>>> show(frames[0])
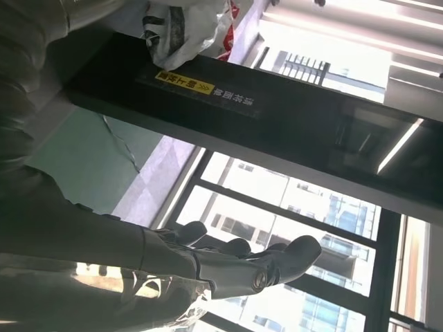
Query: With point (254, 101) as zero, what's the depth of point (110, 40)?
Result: approximately 8.5 cm
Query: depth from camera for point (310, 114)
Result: approximately 41.9 cm
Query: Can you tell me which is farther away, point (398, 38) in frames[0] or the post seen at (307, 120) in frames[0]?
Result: point (398, 38) in frames[0]
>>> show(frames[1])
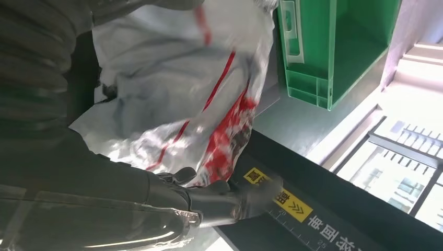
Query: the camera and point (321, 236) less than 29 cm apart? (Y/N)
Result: Y
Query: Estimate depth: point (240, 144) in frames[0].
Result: approximately 40.2 cm
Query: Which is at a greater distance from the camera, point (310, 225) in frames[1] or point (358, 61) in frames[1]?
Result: point (358, 61) in frames[1]
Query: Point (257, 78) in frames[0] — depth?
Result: approximately 46.1 cm
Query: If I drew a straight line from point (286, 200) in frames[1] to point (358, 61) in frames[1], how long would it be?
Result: approximately 45.0 cm
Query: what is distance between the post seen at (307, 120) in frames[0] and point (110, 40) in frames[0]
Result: approximately 36.1 cm
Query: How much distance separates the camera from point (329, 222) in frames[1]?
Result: approximately 23.6 cm
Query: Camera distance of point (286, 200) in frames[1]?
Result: approximately 26.8 cm
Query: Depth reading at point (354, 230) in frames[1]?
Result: approximately 22.5 cm
